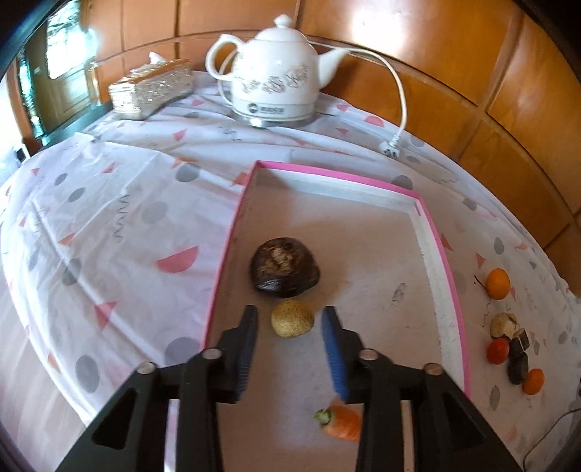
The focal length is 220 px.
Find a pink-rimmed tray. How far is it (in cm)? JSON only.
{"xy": [370, 233], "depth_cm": 20.7}
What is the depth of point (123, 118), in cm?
31.5
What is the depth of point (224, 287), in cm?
14.3
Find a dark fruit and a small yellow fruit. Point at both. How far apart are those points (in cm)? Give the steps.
Dark fruit: at (283, 268), depth ≈ 14.5 cm
Small yellow fruit: at (291, 318), depth ≈ 13.3 cm
Offset across the image ≈ 3.1 cm
Depth offset = 14.5 - 13.3 = 1.2 cm
Total distance = sqrt(offset across the image^2 + depth offset^2) = sqrt(3.1^2 + 1.2^2) = 3.3 cm
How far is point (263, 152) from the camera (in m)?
0.248
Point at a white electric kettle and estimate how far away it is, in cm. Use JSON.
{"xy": [277, 77], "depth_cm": 24.2}
